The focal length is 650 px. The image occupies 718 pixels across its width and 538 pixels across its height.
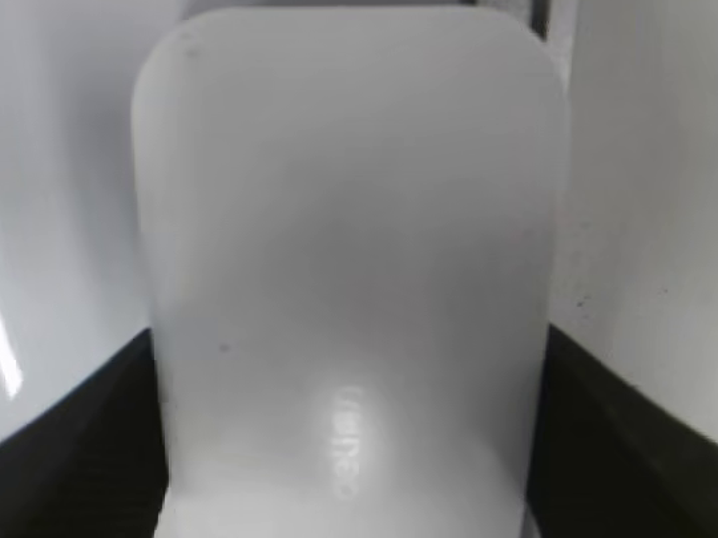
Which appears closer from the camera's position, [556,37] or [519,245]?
[519,245]

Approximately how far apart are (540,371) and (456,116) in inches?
1.64

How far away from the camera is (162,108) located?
86 millimetres

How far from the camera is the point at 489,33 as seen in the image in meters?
0.09

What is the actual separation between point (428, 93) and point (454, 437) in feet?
0.18

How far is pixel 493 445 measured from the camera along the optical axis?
10.7 centimetres

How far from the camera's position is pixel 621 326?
15.1cm

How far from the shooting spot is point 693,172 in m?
0.14

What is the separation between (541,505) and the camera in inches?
4.15

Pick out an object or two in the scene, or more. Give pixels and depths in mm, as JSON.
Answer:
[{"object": "eraser", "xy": [346, 227], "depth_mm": 92}]

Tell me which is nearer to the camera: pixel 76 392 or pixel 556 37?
pixel 76 392

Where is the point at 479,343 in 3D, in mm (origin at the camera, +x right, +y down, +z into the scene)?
(18, 11, 100)

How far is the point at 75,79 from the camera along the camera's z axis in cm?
11.8

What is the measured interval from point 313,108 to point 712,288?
106 mm

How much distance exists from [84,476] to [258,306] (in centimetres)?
3.1

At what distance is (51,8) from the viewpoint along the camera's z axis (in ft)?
0.37

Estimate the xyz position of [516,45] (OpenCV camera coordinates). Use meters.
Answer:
(0.021, -0.030, 0.086)

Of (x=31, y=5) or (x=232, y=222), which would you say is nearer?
(x=232, y=222)
